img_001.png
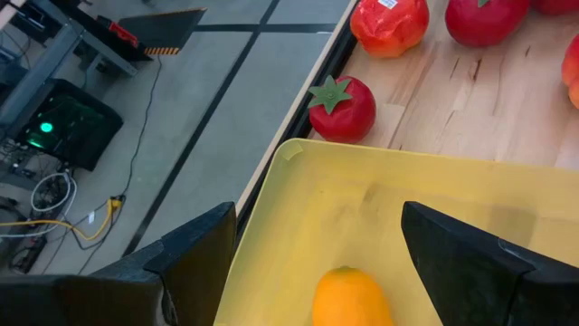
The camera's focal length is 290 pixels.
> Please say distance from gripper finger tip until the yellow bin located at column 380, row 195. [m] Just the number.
0.186
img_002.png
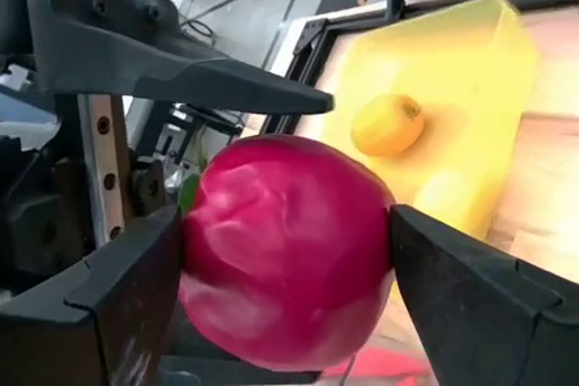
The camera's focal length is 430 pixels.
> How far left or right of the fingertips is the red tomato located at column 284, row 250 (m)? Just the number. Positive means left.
+0.002
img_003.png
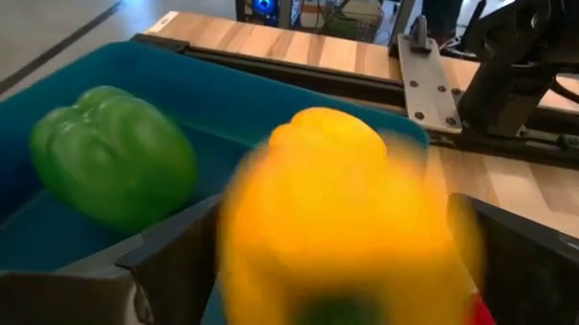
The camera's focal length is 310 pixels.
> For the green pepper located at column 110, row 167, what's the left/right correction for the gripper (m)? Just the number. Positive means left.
+0.110
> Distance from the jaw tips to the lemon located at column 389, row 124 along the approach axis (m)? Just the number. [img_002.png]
0.310
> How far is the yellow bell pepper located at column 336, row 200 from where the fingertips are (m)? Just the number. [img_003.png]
0.018
